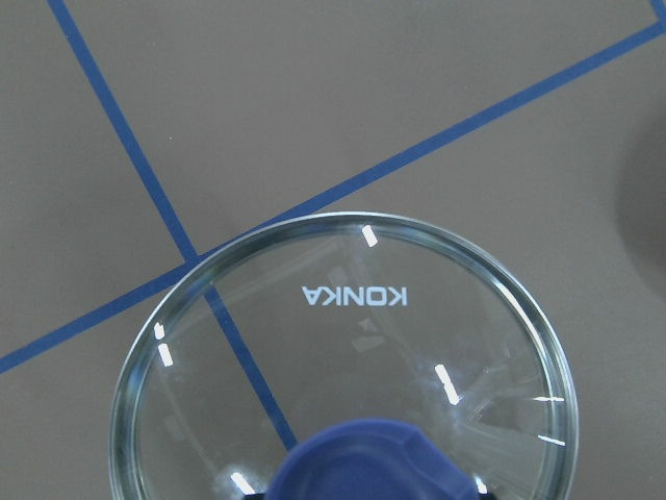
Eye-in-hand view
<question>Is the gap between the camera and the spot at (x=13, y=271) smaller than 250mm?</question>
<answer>No.</answer>
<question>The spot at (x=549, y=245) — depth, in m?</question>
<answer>Approximately 0.365m.</answer>
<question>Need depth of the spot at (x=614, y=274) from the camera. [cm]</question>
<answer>Approximately 36.8cm.</answer>
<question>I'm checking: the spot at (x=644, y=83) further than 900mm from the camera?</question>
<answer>No.</answer>
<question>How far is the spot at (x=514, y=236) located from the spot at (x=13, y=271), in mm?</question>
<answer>Approximately 365mm.</answer>
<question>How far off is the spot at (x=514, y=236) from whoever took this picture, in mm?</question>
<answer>Approximately 363mm.</answer>
